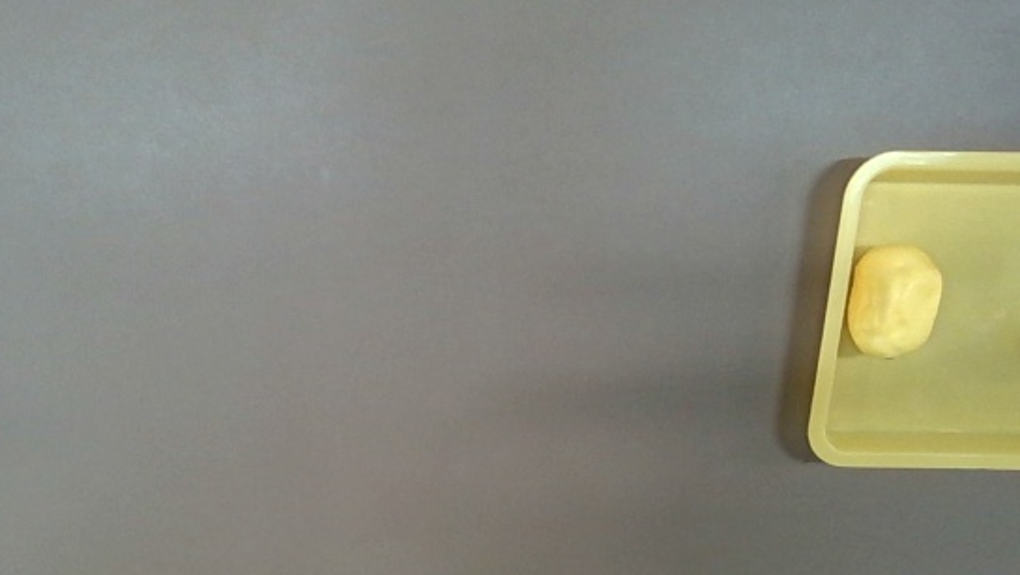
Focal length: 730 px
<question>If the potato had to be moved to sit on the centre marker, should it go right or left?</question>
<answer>left</answer>
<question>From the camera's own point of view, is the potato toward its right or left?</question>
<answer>right</answer>
